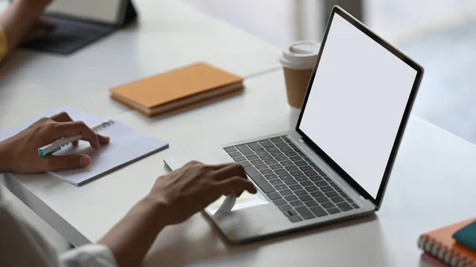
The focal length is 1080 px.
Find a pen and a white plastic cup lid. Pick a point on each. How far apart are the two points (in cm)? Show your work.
Pen: at (67, 140), depth ≈ 175.3 cm
White plastic cup lid: at (301, 55), depth ≈ 180.7 cm
Offset across the image ≈ 40.7 cm
Depth offset = 180.7 - 175.3 = 5.4 cm
Total distance = sqrt(offset across the image^2 + depth offset^2) = sqrt(40.7^2 + 5.4^2) = 41.1 cm
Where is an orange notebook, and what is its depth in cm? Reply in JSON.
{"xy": [177, 88], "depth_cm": 195.8}
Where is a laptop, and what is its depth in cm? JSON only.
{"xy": [324, 142], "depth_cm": 165.5}
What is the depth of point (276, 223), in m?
1.495
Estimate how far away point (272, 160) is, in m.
1.667
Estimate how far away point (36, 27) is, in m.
2.373
